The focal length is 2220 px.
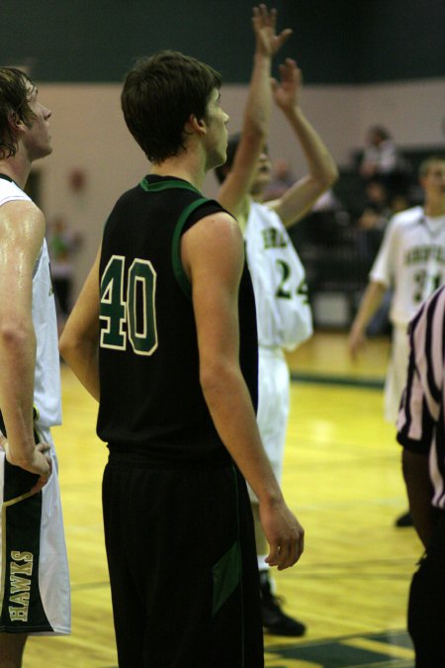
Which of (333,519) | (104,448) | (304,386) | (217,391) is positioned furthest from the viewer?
(304,386)

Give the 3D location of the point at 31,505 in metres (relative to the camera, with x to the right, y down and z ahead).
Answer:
(-0.47, 0.42, 5.42)

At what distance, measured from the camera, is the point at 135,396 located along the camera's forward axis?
15.1 feet

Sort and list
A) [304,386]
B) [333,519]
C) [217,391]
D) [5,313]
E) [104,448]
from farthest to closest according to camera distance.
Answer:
1. [304,386]
2. [104,448]
3. [333,519]
4. [5,313]
5. [217,391]

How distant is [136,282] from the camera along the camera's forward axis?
4606 mm

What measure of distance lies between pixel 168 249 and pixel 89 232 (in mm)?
31923

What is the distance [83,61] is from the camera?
2223 centimetres

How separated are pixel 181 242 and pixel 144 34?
18.6 m

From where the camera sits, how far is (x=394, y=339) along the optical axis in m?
12.8

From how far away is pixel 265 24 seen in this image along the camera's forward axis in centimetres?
790

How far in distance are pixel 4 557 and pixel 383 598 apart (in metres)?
3.91

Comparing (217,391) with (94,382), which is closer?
(217,391)

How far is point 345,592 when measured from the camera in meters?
9.31

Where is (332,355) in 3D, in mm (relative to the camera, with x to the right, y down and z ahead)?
(1445, 285, 29059)

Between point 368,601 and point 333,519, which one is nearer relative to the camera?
point 368,601

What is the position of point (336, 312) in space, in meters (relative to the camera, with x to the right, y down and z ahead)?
(1.86, -0.36, 36.20)

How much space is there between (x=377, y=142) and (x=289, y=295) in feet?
91.4

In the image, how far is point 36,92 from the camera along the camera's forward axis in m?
5.63

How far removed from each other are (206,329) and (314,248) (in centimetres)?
3236

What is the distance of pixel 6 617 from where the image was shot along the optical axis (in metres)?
5.38

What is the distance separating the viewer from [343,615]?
8.69 meters

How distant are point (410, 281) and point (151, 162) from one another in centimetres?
816

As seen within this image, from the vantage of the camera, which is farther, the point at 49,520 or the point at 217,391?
the point at 49,520
